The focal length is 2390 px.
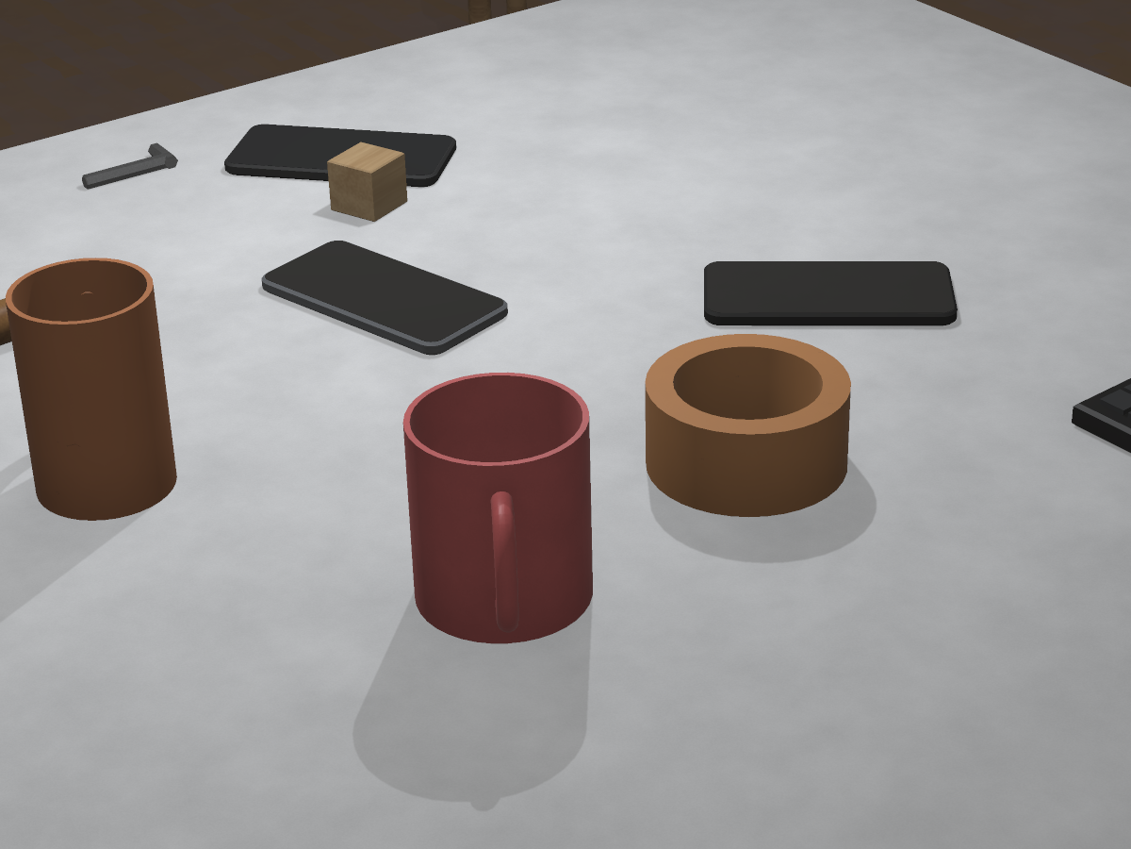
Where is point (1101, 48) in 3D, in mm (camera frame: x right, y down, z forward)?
(786, -551, 3498)

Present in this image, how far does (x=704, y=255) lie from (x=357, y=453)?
298mm

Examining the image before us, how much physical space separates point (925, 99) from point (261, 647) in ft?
2.444

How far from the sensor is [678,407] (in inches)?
46.96

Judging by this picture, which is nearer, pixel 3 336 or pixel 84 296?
pixel 84 296

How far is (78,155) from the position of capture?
5.251 ft

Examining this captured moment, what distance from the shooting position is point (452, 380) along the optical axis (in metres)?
1.123

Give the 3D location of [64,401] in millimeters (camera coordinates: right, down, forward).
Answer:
(-246, -11, 1169)

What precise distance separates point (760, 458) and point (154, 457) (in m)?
0.305

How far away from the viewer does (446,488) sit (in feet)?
3.504

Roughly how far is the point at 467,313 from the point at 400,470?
16.1 cm

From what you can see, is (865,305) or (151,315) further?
(865,305)

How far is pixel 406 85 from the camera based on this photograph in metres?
1.693

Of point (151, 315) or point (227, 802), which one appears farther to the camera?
point (151, 315)

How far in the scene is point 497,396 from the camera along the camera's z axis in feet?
3.713

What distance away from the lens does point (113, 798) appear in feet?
3.322

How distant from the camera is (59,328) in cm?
114.9
